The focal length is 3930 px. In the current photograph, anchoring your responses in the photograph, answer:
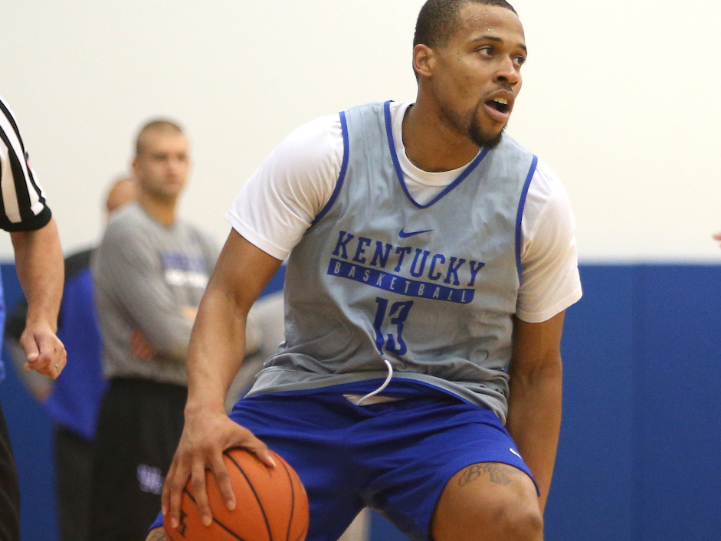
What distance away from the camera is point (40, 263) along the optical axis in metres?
8.69

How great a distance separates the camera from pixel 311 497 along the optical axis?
24.7ft

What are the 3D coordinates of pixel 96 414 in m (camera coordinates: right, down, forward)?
(-0.97, 0.53, 14.46)

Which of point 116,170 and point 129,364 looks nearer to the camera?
point 129,364

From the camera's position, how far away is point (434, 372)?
771cm

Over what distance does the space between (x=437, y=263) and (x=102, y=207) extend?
13.5 meters

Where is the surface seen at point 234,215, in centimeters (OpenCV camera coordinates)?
(-25, -11, 764)

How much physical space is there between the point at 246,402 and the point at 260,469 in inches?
25.2

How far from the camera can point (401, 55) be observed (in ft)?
68.9

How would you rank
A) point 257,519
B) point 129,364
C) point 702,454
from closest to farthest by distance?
point 257,519 < point 129,364 < point 702,454

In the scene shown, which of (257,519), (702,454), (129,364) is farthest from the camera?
(702,454)

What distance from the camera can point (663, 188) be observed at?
20534mm

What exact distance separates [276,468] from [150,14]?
1408 cm

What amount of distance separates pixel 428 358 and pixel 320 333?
0.24 metres

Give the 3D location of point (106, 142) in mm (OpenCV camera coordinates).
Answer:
(-1362, -684, 21177)

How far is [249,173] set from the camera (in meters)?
21.2

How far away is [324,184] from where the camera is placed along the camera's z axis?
25.2 ft

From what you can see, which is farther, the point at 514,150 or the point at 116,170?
the point at 116,170

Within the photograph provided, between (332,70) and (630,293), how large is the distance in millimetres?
2356

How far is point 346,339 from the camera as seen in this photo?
7744mm

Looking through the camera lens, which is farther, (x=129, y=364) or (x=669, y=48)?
(x=669, y=48)

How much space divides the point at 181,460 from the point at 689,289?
1241cm

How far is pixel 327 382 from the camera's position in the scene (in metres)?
7.66
